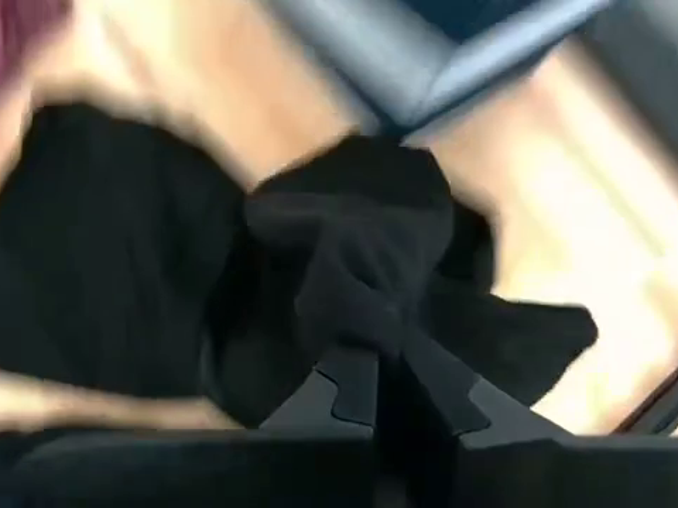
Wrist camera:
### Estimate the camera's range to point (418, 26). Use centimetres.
I'd say 22.4 cm.

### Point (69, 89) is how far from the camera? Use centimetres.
Maybe 37.0 cm.

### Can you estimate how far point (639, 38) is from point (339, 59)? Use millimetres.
It comes to 318 mm.

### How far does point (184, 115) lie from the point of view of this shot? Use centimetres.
That's 37.7 cm.

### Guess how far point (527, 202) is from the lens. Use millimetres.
Depth: 392 mm.

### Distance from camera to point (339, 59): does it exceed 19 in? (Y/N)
N

